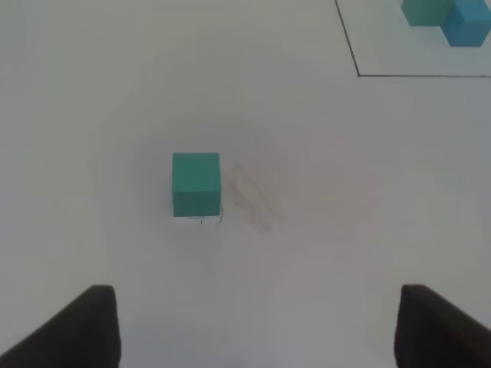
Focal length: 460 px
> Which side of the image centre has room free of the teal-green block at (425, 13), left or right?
left
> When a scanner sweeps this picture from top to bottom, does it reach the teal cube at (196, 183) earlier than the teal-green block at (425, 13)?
no
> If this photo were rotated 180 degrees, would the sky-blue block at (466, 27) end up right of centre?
no
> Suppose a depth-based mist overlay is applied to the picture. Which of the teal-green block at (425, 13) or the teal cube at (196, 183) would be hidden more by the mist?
the teal-green block
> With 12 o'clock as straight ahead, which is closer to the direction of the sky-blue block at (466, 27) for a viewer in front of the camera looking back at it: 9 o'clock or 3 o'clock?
9 o'clock
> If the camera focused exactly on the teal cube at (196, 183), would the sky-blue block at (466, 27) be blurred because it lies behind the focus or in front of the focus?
behind the focus
